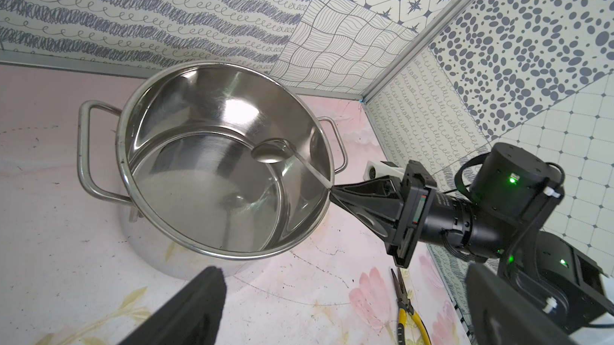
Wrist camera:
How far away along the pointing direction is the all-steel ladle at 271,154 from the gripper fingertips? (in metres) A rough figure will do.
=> 0.30
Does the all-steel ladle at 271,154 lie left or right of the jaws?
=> left
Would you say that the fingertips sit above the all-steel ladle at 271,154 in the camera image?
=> no
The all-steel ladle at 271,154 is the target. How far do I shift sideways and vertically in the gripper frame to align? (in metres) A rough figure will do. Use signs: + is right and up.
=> [-0.12, -0.13]
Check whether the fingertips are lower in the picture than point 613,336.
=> no
